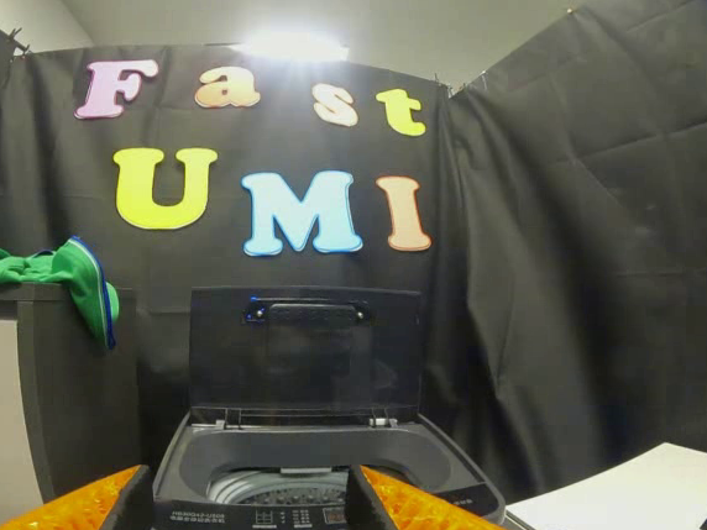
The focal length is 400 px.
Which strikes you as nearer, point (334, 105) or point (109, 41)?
point (334, 105)

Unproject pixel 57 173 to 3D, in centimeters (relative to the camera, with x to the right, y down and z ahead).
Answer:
(-86.1, -35.7, 95.8)

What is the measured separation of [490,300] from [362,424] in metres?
0.765

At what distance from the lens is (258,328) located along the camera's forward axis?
572 millimetres

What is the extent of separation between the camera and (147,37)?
238.6 centimetres

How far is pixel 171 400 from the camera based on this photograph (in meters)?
0.967

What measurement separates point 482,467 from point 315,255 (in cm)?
92.8

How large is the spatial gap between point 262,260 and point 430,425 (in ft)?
2.539

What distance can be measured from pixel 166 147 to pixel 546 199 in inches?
46.93

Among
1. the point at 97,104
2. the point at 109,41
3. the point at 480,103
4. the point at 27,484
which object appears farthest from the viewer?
the point at 109,41

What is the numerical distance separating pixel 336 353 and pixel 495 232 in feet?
2.887

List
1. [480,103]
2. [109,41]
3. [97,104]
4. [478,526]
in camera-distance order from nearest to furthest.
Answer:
[478,526] < [97,104] < [480,103] < [109,41]

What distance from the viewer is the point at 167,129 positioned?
1181 millimetres

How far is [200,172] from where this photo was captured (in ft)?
3.876

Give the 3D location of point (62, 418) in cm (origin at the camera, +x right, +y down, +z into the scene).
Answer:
(-24.0, 14.5, 25.1)

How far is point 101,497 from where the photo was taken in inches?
3.58

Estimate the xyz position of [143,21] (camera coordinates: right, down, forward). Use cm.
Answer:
(-135.5, -216.8, 218.5)

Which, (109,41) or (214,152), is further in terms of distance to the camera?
(109,41)

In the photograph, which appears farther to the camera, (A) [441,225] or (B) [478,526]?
(A) [441,225]

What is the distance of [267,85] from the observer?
1.341 meters

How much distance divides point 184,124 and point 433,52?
221.8 cm

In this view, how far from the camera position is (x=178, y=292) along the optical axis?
1.058 m

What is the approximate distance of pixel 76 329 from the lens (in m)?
0.302
